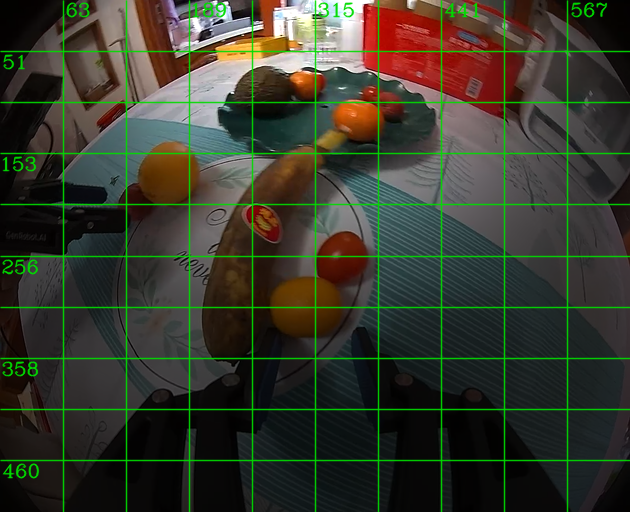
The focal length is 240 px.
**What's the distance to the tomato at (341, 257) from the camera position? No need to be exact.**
approximately 0.12 metres

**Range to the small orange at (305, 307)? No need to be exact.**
approximately 0.11 metres

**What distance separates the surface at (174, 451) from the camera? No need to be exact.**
approximately 0.05 metres

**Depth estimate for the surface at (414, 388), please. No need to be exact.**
approximately 0.07 metres

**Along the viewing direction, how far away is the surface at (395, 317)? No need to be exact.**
approximately 0.13 metres

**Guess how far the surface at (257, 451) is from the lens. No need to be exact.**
approximately 0.10 metres

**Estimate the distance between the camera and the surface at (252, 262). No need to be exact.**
approximately 0.11 metres

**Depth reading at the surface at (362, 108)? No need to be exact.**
approximately 0.17 metres

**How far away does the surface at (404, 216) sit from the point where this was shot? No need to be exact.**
approximately 0.16 metres

